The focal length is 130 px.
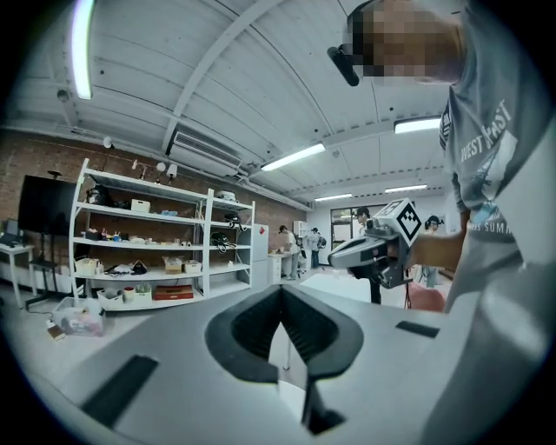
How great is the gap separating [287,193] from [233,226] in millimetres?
2771

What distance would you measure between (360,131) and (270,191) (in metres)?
2.59

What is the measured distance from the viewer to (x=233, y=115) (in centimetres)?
149.2

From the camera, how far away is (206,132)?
1555 mm

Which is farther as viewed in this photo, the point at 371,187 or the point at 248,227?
the point at 371,187

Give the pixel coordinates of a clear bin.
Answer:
(76, 317)

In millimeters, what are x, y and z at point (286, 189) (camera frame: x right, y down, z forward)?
(240, -1014, 4371)

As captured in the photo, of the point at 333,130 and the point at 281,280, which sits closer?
the point at 333,130

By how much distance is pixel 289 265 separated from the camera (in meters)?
3.78

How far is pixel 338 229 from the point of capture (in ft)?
17.26

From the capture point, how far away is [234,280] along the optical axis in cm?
272.2

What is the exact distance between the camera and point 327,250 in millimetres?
5261

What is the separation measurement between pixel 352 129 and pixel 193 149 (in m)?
2.53

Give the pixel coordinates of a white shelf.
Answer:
(148, 252)

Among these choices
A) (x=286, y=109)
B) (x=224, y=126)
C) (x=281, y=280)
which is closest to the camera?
(x=286, y=109)

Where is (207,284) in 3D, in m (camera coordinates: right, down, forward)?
(-1.143, 1.051, 1.782)

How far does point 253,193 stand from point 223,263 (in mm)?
2066

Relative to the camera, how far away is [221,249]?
6.689ft

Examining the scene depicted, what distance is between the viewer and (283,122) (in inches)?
66.17
